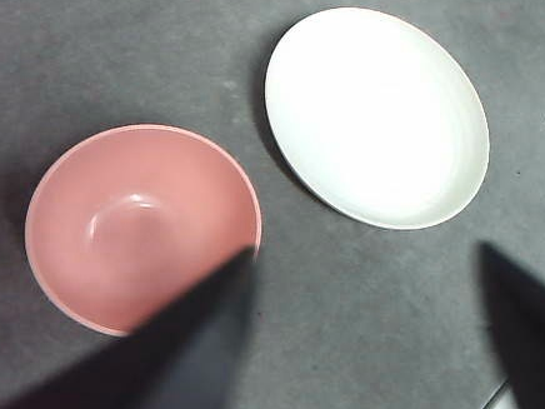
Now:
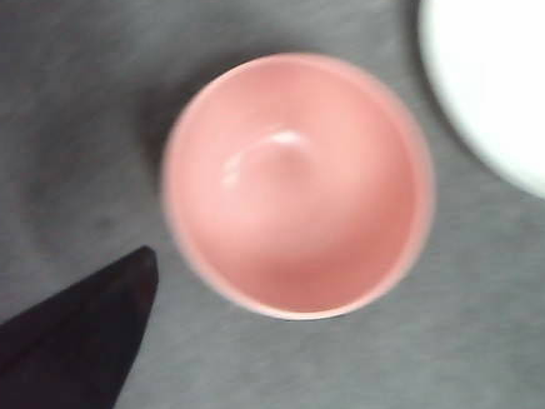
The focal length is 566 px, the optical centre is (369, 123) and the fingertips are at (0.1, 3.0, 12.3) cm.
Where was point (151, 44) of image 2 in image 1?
[23, 133]
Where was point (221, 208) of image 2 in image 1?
[82, 261]
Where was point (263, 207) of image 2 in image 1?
[122, 258]
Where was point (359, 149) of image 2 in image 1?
[209, 201]
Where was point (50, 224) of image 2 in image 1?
out of view
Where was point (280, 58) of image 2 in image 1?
[130, 127]
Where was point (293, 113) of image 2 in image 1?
[146, 174]
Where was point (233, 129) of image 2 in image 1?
[91, 190]
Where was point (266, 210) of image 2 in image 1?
[126, 261]
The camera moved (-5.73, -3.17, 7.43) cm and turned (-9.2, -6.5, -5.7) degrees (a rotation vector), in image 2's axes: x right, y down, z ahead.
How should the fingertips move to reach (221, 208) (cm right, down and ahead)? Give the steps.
In image 1: (82, 261)
Lens distortion: small
Without the rotation = (82, 261) rotated by (9.2, 6.5, 5.7) degrees = (157, 139)
Shift in y = 139 − 208 = -69 px
Pixels from centre = 139 − 123 = 16 px
Depth = (focal length × move down − pixels from centre × move ahead) / shift = (566 × (-3.17) − 16 × 7.43) / (-69) = (-1794.22 − 118.88) / (-69) = -1913.1 / (-69) = 27.7 cm
Right of the camera = (x − centre x) × depth / focal length = (221 − 369) × 27.7 / 566 = -7.2 cm
Down from the camera = (y − centre y) × depth / focal length = (208 − 123) × 27.7 / 566 = 4.2 cm
From the fingertips = (right, down, depth) − fingertips = (-7.2, 4.2, 27.7) − (0.1, 3.0, 12.3) = (-7.3, 1.2, 15.4) cm
Is that point where the fingertips would close? no
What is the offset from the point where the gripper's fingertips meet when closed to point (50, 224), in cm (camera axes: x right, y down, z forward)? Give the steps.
In image 1: out of view, so can't triangulate
Depth ≈ 26.8 cm
Right of the camera = (x − centre x) × depth / focal length = (50 − 369) × 26.8 / 566 = -15.1 cm
Down from the camera = (y − centre y) × depth / focal length = (224 − 123) × 26.8 / 566 = 4.8 cm
From the fingertips = (right, down, depth) − fingertips = (-15.1, 4.8, 26.8) − (0.1, 3.0, 12.3) = (-15.2, 1.8, 14.5) cm
Is that point where the fingertips would close? no
